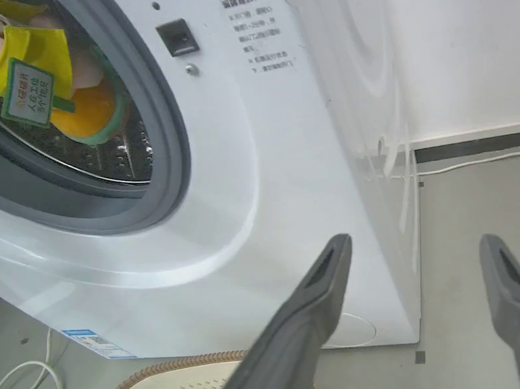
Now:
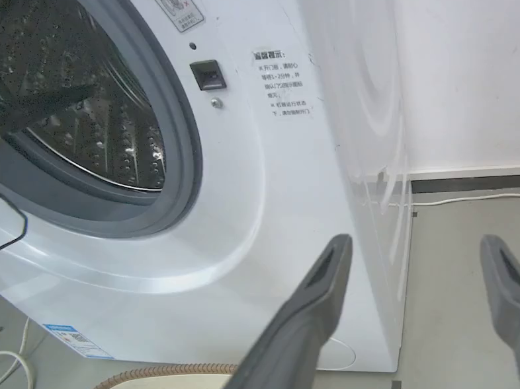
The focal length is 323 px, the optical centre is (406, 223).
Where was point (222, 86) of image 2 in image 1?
[194, 48]
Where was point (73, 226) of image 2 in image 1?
[70, 226]
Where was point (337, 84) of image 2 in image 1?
[319, 30]
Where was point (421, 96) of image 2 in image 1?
[415, 56]
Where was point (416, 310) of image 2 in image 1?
[432, 280]
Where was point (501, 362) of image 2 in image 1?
out of view
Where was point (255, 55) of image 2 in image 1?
[223, 3]
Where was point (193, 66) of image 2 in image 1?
[160, 29]
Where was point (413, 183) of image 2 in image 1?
[416, 153]
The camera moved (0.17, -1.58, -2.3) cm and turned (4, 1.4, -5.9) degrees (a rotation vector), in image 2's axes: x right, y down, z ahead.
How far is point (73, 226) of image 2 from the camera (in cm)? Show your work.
In image 1: (70, 226)
Lens distortion: too large to triangulate
Estimated depth ~ 38.2 cm
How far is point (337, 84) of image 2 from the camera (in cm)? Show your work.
In image 1: (319, 30)
Lens distortion: small
With the camera's turn undone = (319, 30) rotated by (-4, -1.4, 5.9) degrees = (333, 50)
Parallax in y = 50 - 84 = -34 px
Pixels from centre = 50 - 223 = -173 px
Depth = (focal length * move down - pixels from centre * move ahead) / parallax = (323 * (-1.58) - (-173) * (-2.3)) / (-34) = (-510.34 - 397.9) / (-34) = -908.24 / (-34) = 26.7 cm
